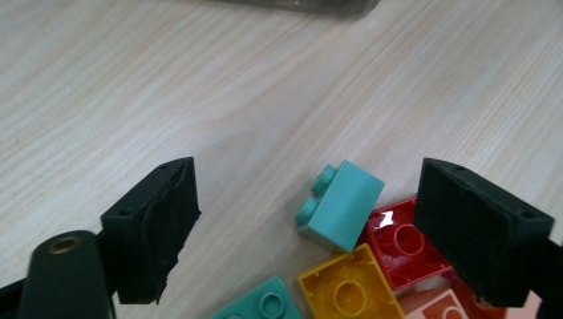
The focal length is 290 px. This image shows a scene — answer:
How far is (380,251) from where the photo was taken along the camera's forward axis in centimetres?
11.8

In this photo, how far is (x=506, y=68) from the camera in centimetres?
17.7

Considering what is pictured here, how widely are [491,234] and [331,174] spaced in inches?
2.42

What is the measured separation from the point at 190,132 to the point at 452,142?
0.142 m

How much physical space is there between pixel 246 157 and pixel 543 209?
0.159 metres

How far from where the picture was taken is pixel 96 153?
143 mm

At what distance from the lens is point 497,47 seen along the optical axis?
0.182 m

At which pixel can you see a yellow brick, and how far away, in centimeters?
[345, 290], 11.4 centimeters

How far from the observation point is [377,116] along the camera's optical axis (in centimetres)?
16.0

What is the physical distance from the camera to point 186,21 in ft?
0.558

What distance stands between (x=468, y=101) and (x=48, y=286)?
0.652 feet

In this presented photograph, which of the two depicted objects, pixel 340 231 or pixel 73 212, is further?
pixel 73 212

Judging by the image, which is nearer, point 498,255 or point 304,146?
point 498,255

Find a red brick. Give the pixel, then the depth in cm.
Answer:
(401, 242), 12.1 cm

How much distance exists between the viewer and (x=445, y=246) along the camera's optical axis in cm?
8.1

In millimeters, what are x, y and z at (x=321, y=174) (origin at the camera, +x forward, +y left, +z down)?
(120, -17, 6)

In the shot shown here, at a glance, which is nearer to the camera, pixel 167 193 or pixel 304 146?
pixel 167 193

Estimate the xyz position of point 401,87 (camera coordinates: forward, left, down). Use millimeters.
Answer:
(167, -70, -42)

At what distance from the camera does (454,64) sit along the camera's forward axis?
17.5 centimetres

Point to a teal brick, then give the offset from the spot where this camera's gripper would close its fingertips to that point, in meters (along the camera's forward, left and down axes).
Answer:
(339,202), offset (-0.001, -0.013, 0.009)
